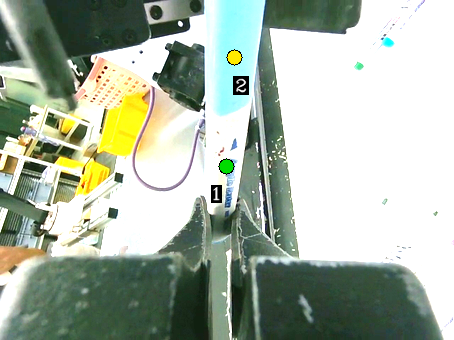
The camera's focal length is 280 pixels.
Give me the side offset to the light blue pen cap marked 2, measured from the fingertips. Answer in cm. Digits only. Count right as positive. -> 0.3
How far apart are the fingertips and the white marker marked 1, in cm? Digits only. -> 5.9
